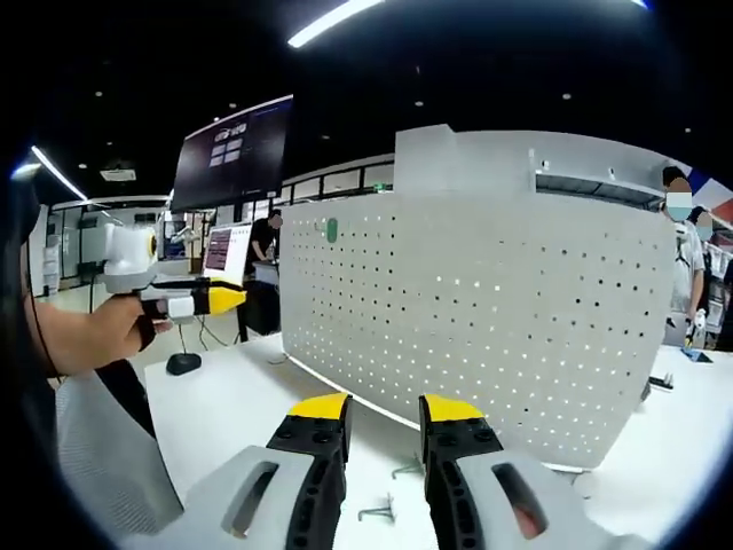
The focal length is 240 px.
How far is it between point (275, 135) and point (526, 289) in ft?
2.419

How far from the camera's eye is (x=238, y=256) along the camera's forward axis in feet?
2.397

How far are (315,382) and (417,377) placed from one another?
249 mm

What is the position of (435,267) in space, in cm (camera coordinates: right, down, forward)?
(7.2, -1.8, 31.2)

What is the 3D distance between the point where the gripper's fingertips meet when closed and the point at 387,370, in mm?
265

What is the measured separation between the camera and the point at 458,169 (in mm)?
2603

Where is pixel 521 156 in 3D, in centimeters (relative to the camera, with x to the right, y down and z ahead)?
(161.0, -143.2, 216.8)

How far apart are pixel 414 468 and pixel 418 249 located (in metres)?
0.312

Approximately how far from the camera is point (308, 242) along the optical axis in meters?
0.465

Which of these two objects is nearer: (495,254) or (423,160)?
(495,254)

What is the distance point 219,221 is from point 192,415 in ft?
13.718

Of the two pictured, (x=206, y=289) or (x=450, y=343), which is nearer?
(x=206, y=289)

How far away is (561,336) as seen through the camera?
219 millimetres

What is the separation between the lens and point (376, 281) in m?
0.372

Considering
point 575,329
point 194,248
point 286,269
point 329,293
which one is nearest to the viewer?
point 575,329

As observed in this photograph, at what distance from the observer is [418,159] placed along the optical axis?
9.167ft

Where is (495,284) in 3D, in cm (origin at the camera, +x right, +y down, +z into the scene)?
(13.6, 0.4, 26.7)

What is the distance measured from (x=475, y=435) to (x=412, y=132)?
3.428m

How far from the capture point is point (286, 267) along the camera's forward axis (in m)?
0.526

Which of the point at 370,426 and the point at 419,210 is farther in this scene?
the point at 370,426

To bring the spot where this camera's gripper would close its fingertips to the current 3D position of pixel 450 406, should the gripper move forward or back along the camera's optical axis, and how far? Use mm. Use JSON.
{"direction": "back", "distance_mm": 36}

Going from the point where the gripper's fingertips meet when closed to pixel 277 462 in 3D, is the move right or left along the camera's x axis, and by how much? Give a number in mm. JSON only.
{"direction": "left", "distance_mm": 39}

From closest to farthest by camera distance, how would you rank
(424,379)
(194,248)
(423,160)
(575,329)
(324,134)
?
(575,329) < (424,379) < (423,160) < (324,134) < (194,248)

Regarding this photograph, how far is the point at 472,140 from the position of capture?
8.079 ft

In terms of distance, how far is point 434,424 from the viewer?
0.079 m

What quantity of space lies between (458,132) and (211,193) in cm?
292.6

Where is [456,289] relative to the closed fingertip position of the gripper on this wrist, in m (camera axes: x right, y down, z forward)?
(0.084, -0.045, 0.170)
